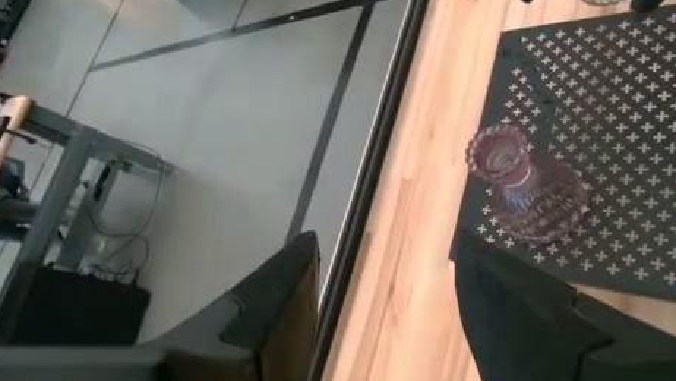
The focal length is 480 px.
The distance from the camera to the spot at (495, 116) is 40.5 centimeters.
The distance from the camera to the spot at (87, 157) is 229.0 centimeters.
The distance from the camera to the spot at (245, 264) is 208.6 centimeters.
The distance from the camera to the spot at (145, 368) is 3.6 centimeters.
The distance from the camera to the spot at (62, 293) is 205.2 centimeters.
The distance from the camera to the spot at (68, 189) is 220.4 centimeters.
